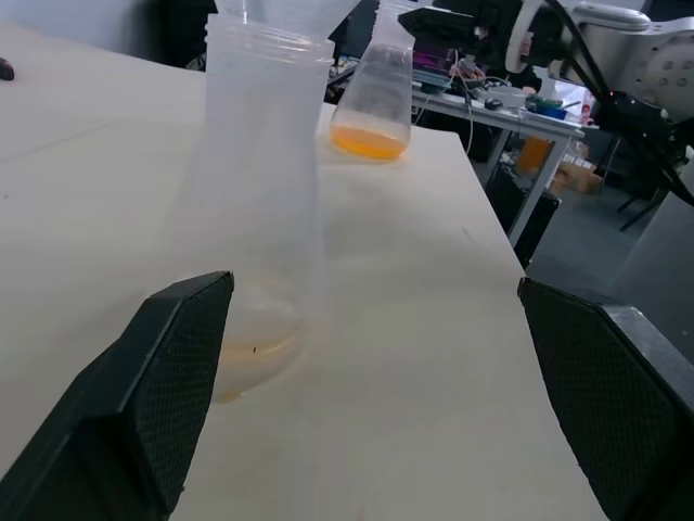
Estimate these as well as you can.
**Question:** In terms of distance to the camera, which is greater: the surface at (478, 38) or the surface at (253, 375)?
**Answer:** surface at (478, 38)

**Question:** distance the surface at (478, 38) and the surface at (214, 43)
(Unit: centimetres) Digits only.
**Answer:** 29.0

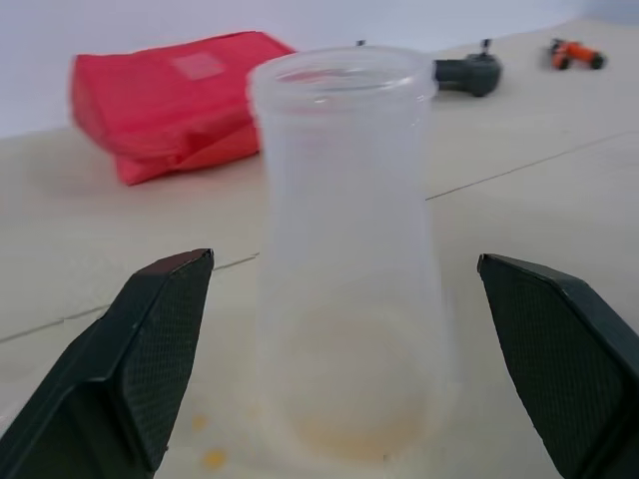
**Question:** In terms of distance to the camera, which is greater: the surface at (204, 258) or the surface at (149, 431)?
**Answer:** surface at (204, 258)

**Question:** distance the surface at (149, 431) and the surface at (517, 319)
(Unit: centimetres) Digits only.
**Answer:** 7.4

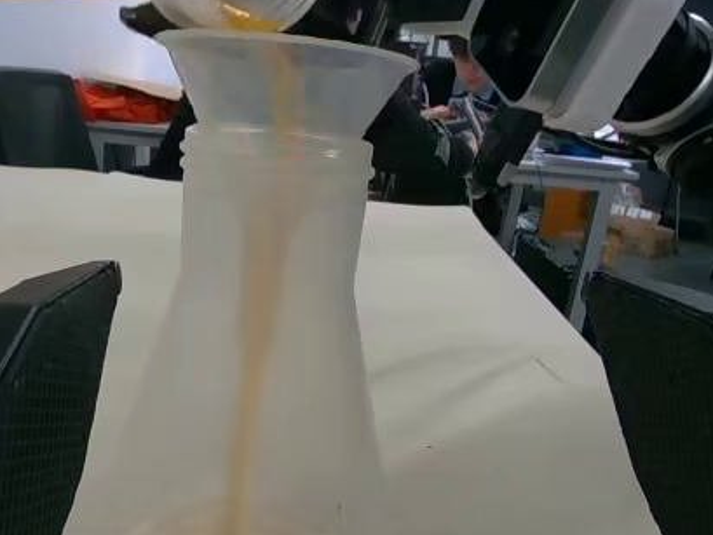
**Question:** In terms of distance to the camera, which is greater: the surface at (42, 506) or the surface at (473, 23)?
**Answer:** surface at (473, 23)

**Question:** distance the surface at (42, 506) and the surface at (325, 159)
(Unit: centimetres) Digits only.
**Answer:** 8.8

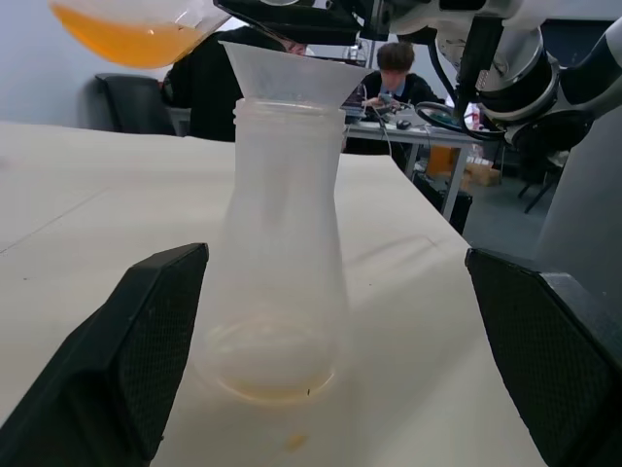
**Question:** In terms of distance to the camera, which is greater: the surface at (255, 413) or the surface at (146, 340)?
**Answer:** surface at (255, 413)

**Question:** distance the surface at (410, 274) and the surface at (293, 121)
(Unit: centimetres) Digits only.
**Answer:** 24.0

